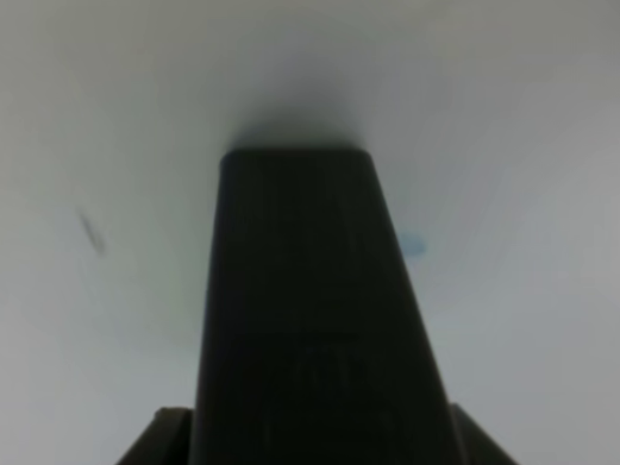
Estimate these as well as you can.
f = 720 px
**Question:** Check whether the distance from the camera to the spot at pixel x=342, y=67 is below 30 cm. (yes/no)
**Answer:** yes

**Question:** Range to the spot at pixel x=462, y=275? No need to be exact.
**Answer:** 18 cm

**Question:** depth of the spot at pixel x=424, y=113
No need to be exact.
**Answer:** 15 cm

